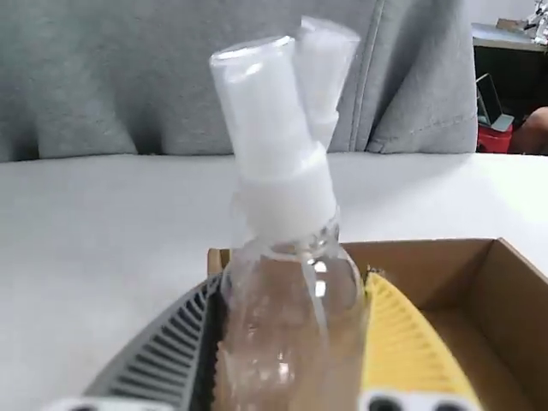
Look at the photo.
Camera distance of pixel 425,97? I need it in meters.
0.365

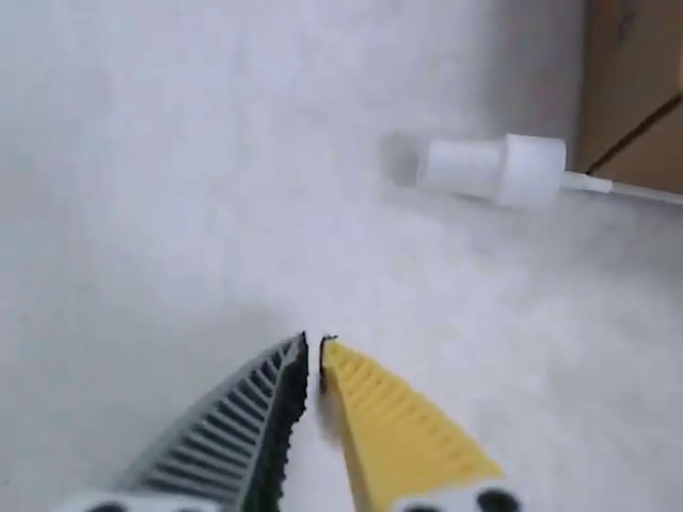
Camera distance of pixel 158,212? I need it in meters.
0.160

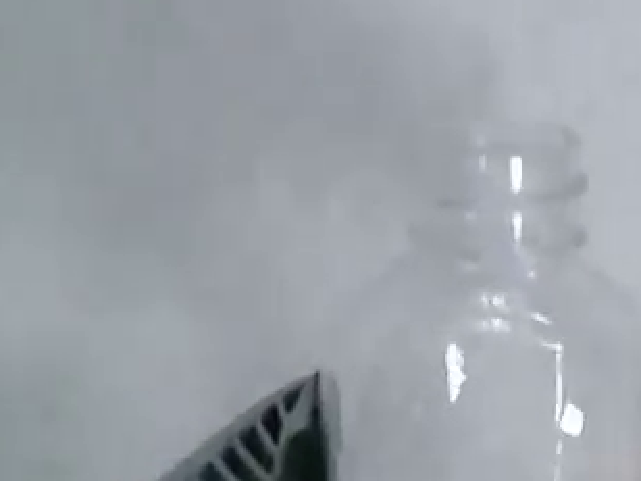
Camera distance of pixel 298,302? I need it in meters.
0.176

